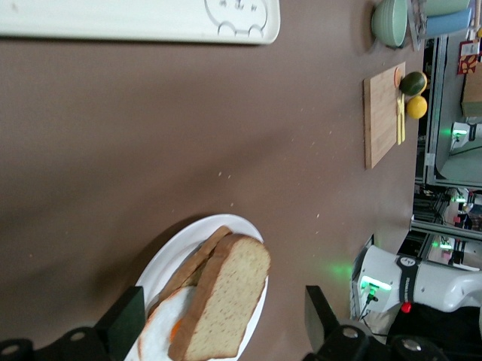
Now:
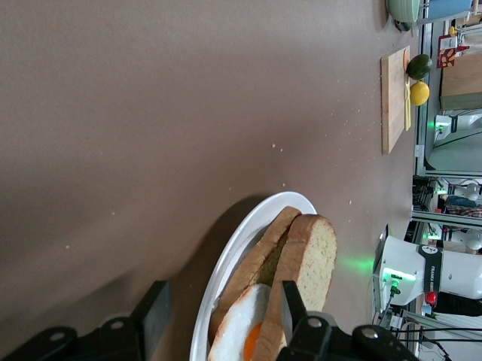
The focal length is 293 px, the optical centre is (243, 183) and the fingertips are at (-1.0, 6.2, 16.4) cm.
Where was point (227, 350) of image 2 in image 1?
[155, 334]
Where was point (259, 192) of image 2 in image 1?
[204, 212]
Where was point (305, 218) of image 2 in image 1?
[229, 237]
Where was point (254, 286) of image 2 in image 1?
[185, 287]
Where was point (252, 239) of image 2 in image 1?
[193, 250]
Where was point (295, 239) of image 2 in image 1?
[219, 254]
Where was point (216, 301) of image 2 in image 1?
[157, 296]
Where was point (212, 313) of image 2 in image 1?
[153, 306]
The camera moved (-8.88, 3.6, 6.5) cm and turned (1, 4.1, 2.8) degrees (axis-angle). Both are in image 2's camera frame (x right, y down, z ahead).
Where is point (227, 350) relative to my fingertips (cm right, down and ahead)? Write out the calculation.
In image 1: (155, 334)
Lens distortion: small
Corrected for the turn = (155, 334) rotated by (-1, -4.1, -2.8) degrees = (139, 349)
Disparity in x = 139 - 227 = -88 px
Pixels from centre = 139 - 243 = -104 px
Depth = (focal length * move right - pixels from centre * move ahead) / disparity = (293 * (-8.88) - (-104) * 6.5) / (-88) = (-2601.84 - (-676)) / (-88) = -1925.84 / (-88) = 21.9 cm
Right of the camera: about -1.2 cm
Down from the camera: about 12.7 cm
From the fingertips = (right, down, depth) - fingertips = (-1.2, 12.7, 21.9) - (-1.0, 6.2, 16.4) = (-0.2, 6.5, 5.5) cm
Between the fingers? no
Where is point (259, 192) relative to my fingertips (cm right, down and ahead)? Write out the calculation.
In image 1: (204, 212)
Lens distortion: small
Corrected for the turn = (204, 212) rotated by (-1, -4.1, -2.8) degrees = (184, 220)
Disparity in x = 184 - 259 = -75 px
Pixels from centre = 184 - 243 = -59 px
Depth = (focal length * move right - pixels from centre * move ahead) / disparity = (293 * (-8.88) - (-59) * 6.5) / (-75) = (-2601.84 - (-383.5)) / (-75) = -2218.34 / (-75) = 29.6 cm
Right of the camera = (x - centre x) * depth / focal length = (259 - 243) * 29.6 / 293 = 1.6 cm
Down from the camera = (y - centre y) * depth / focal length = (192 - 183) * 29.6 / 293 = 0.9 cm
From the fingertips = (right, down, depth) - fingertips = (1.6, 0.9, 29.6) - (-1.0, 6.2, 16.4) = (2.6, -5.3, 13.2) cm
Between the fingers? no
